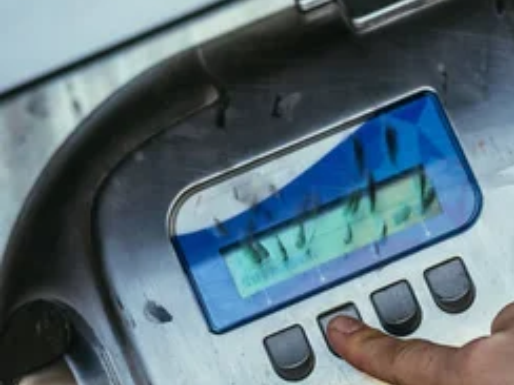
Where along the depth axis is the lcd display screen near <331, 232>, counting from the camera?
About 1.173 m.

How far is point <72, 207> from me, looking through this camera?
Point <72, 207> sits about 1.196 m away.

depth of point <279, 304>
It's roughly 1.175 m from the lens.

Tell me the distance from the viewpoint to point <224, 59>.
I'd estimate 1.197 m.

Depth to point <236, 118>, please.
Its depth is about 1.186 m.

